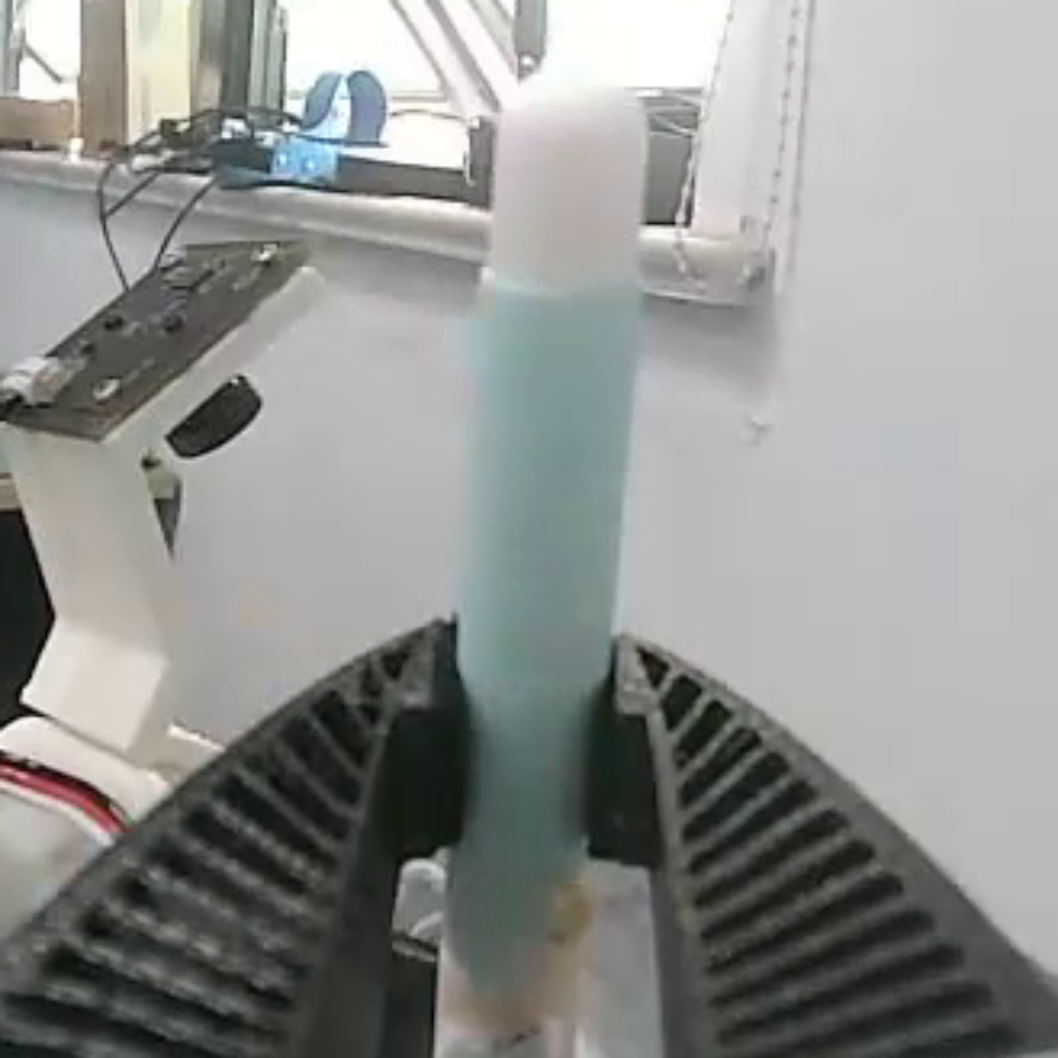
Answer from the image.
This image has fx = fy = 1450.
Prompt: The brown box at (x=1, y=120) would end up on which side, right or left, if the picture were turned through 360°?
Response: left

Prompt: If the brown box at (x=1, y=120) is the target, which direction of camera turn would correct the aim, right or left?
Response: left

